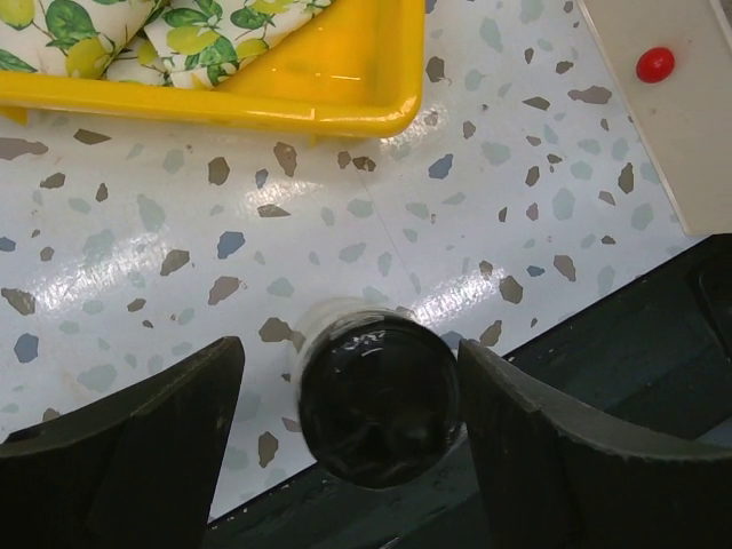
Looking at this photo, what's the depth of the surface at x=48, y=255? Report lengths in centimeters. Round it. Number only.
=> 24
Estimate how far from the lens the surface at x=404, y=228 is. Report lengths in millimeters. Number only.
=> 271
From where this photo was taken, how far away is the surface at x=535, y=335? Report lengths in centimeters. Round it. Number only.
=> 28
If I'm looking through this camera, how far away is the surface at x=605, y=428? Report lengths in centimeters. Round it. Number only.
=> 8
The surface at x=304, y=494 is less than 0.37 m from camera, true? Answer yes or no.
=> yes
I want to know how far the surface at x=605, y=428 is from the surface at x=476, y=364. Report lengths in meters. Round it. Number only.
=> 0.04
